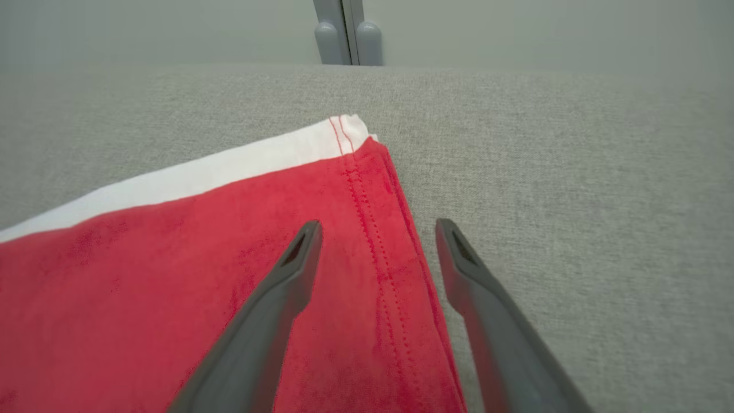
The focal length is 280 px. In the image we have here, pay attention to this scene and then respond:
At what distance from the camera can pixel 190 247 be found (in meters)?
0.134

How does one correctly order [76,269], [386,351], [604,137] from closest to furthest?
[386,351] < [76,269] < [604,137]

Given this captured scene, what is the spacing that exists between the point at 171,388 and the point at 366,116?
0.542ft

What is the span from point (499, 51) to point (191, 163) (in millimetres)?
460

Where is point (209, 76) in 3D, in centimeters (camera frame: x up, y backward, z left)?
(10.4, -22.7, 12.9)

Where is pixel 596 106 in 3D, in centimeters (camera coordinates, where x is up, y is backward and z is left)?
(6.1, -17.1, -14.1)

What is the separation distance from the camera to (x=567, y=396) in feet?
0.165

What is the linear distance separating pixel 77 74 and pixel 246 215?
0.869 ft

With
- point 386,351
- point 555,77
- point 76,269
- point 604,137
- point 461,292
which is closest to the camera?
point 461,292

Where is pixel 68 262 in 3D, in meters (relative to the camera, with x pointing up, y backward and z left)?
(-0.028, -0.132, 0.147)

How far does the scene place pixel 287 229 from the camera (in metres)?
0.135

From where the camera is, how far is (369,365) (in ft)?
0.343

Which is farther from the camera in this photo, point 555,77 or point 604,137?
point 555,77

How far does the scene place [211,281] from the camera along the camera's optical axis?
0.125 meters

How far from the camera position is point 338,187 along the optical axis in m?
0.143

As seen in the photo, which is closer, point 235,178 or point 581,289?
point 581,289

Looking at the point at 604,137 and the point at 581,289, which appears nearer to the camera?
the point at 581,289

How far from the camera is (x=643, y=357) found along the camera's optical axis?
0.104 meters

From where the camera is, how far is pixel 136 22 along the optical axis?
50.5 centimetres

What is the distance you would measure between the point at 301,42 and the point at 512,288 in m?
0.515

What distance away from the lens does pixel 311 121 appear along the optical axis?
0.180 meters

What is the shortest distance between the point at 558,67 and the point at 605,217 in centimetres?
42.0

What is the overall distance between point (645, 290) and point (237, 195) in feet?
0.630
